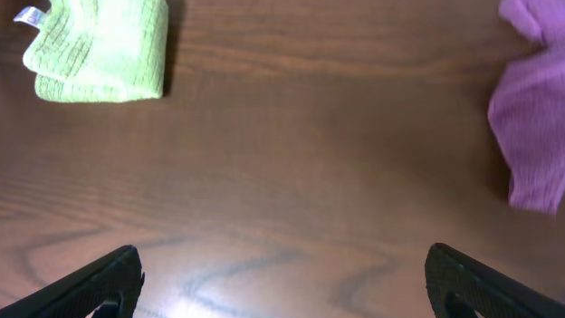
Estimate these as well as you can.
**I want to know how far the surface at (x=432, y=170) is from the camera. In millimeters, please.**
272 mm

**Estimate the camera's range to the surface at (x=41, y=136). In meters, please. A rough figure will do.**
0.33 m

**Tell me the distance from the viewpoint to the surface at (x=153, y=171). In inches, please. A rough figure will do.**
12 in

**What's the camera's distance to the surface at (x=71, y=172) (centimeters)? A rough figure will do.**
32 cm

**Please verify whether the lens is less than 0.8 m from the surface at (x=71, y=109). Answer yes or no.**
Yes

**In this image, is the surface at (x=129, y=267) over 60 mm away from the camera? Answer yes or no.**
Yes

